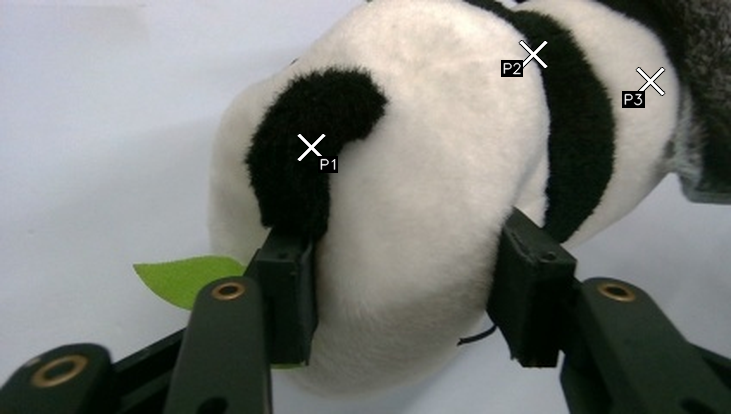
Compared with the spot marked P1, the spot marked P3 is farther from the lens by 48 mm.
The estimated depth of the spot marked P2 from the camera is 96 mm.
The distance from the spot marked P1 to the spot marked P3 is 127 mm.
